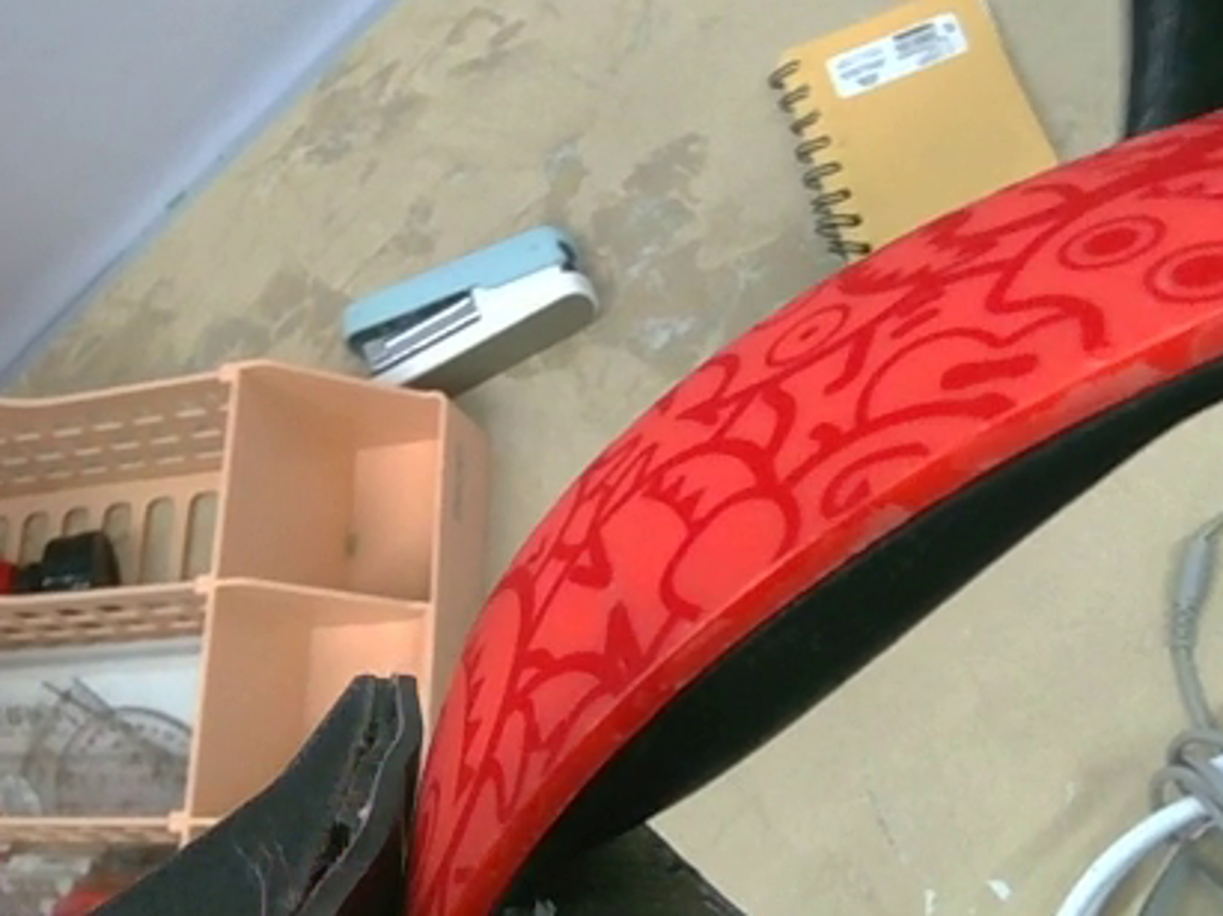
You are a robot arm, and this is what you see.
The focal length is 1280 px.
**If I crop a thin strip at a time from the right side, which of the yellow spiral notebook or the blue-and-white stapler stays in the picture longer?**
The blue-and-white stapler

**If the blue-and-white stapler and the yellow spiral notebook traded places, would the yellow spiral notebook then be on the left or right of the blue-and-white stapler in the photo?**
Left

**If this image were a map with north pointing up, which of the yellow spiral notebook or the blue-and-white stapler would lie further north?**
The yellow spiral notebook

